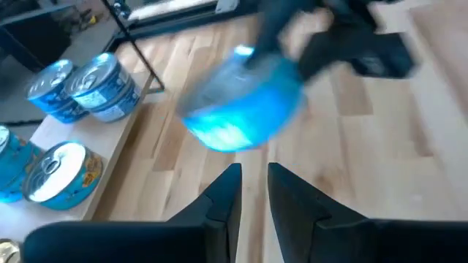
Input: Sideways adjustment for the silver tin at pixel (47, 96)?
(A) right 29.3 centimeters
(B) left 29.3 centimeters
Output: (B) left 29.3 centimeters
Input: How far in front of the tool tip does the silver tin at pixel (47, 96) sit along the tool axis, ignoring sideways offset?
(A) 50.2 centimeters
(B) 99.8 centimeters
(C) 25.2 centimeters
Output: (C) 25.2 centimeters
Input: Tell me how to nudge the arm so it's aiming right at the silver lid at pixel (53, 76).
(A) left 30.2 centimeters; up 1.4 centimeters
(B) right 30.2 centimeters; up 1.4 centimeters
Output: (A) left 30.2 centimeters; up 1.4 centimeters
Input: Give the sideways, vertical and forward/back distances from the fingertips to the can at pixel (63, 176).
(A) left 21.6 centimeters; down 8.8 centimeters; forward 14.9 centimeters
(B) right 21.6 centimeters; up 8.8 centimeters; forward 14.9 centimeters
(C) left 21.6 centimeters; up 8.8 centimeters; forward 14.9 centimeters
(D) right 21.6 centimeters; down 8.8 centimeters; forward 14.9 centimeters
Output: (A) left 21.6 centimeters; down 8.8 centimeters; forward 14.9 centimeters
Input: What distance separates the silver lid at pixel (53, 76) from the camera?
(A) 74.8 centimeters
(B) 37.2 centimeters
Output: (B) 37.2 centimeters
